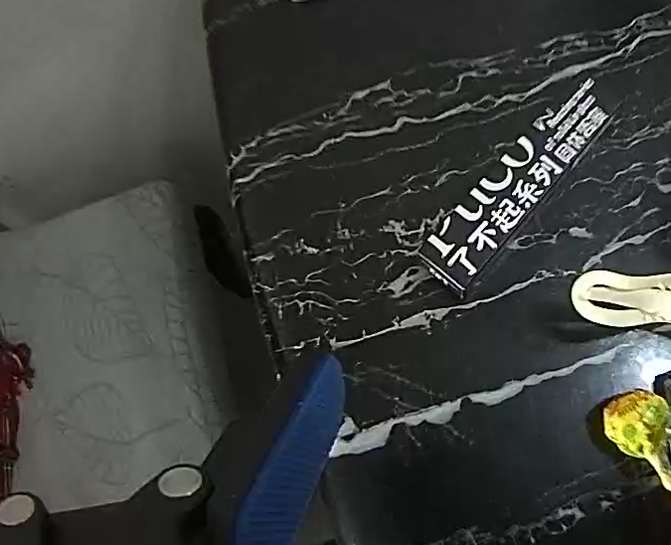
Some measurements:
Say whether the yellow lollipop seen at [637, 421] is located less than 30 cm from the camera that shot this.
yep

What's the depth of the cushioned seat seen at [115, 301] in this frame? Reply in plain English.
I'd estimate 60.8 cm.

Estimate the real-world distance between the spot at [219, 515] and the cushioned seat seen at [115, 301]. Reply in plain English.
They're about 56.8 cm apart.

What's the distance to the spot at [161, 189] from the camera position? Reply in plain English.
The spot at [161, 189] sits about 64.4 cm away.

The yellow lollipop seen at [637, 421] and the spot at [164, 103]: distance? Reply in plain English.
Looks like 58.2 cm.

